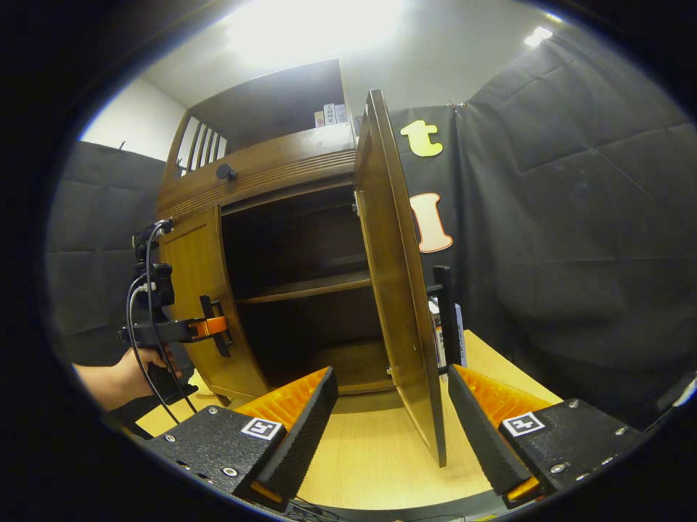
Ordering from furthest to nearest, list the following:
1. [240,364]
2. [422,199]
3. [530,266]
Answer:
[422,199]
[530,266]
[240,364]

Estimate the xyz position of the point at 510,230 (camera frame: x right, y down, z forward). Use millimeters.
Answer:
(605, -137, 724)

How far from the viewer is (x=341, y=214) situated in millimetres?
754

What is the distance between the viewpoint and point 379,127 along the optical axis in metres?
0.16

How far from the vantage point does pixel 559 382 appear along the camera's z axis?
451mm

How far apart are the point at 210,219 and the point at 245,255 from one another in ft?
1.26

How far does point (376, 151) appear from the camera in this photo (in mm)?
182

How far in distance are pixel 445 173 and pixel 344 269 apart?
81.0 centimetres

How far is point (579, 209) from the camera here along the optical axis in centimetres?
40.0

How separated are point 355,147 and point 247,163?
0.25 m

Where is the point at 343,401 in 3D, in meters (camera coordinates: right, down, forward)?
(-0.035, 0.447, 0.551)

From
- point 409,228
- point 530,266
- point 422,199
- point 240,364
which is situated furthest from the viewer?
point 422,199

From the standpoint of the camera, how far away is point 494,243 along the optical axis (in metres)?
0.82

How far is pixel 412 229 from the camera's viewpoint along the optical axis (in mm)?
157

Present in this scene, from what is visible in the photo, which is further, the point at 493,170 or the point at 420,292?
the point at 493,170

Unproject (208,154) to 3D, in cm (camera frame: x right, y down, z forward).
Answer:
(-57.4, -46.5, 70.5)

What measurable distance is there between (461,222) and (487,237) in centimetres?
21.3

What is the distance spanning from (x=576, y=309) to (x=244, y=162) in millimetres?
1009

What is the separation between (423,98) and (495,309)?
1.49m

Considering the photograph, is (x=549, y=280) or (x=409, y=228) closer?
(x=409, y=228)

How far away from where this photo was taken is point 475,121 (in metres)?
0.83

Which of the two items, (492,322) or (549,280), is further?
(492,322)

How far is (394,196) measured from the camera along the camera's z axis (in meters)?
0.16
